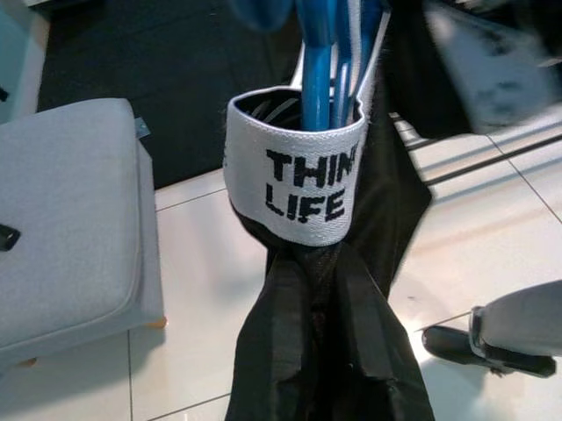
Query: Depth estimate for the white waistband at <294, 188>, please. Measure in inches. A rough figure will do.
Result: Somewhere near 3 inches.
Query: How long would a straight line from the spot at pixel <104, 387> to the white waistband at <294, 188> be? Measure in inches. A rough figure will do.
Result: ~35 inches
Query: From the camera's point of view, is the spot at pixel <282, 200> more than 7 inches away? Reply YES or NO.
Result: NO
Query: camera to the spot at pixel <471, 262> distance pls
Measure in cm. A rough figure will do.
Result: It's about 80 centimetres away.
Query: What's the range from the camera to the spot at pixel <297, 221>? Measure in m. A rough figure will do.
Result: 0.08 metres from the camera.
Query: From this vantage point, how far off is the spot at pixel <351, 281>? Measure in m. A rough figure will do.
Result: It's 0.08 metres away.
